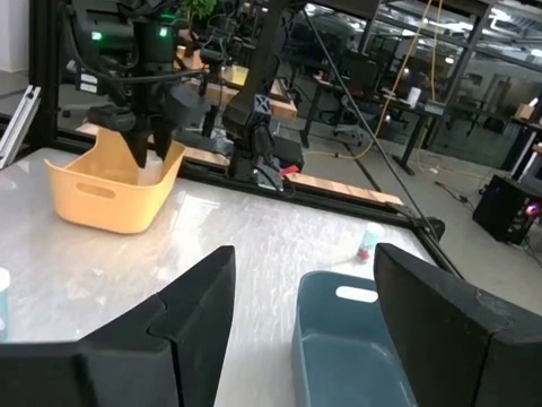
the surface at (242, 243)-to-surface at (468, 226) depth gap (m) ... 2.70
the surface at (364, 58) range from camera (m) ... 3.91
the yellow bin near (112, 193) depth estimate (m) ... 0.44
